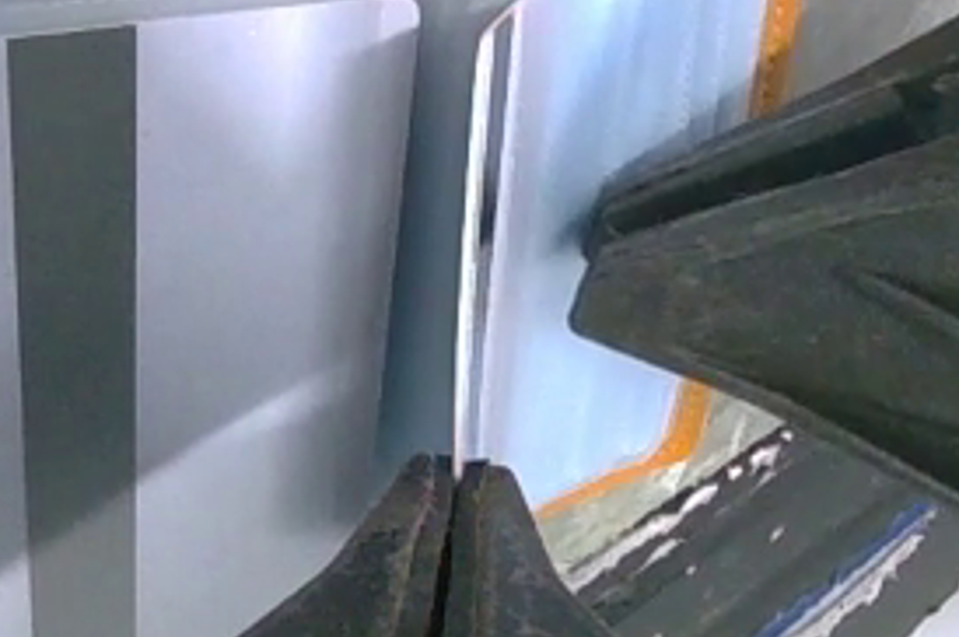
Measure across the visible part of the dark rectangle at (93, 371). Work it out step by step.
Physical size ≈ 1.2 cm
Opposite edges: (22, 371), (134, 371)
Apparent size = 134 − 22 = 112 px
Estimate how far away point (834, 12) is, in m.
0.239
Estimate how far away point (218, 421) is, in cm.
15.7
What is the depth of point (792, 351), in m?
0.180
